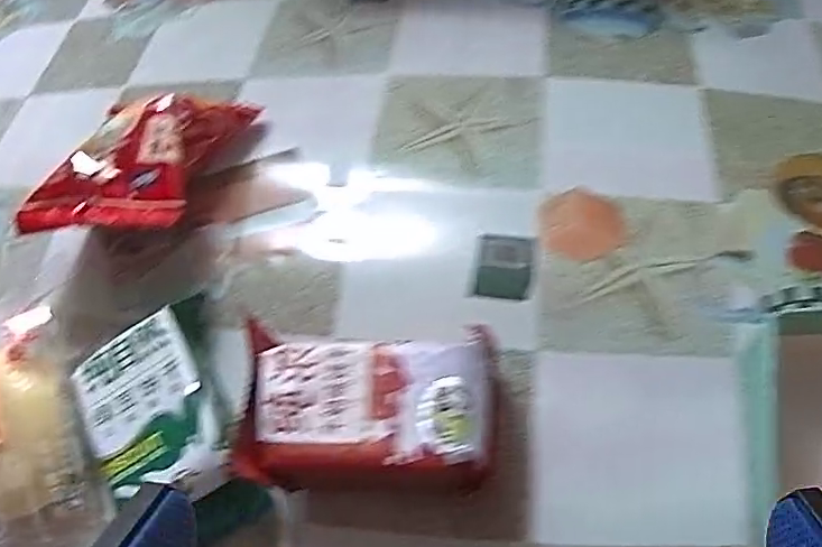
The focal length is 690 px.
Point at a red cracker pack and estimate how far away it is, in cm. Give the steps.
Position in the image: (335, 415)
Endpoints: (249, 403), (495, 411)
Span in pixels = sqrt((495 - 249)**2 + (411 - 403)**2) = 246 px
Physical span ~ 6.9 cm
Distance = focal length * physical span / span in pixels = 690 * 6.9 / 246 = 19.4 cm
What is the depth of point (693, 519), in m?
0.188
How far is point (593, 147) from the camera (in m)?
0.257
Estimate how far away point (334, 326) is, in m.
0.224
